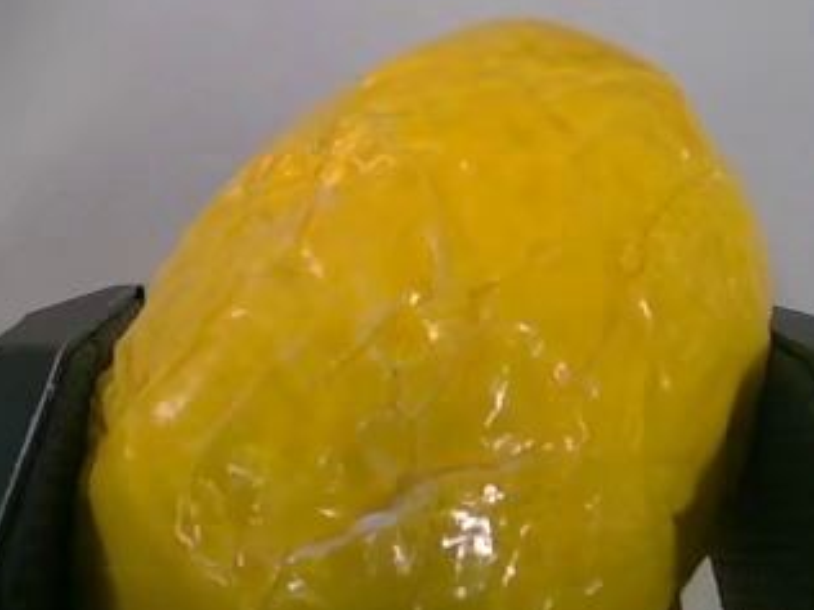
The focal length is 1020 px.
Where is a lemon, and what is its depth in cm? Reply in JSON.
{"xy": [426, 395], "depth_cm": 6.3}
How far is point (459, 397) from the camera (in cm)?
6.3
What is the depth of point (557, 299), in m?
0.07
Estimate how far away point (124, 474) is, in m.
0.07
